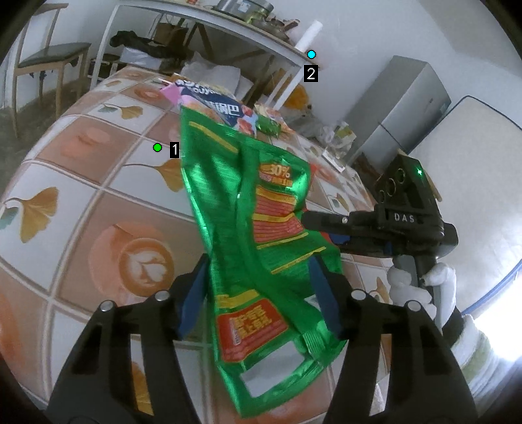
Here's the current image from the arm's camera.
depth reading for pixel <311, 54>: 69.2 cm
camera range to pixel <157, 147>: 19.5 cm
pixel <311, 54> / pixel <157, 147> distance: 86.7 cm
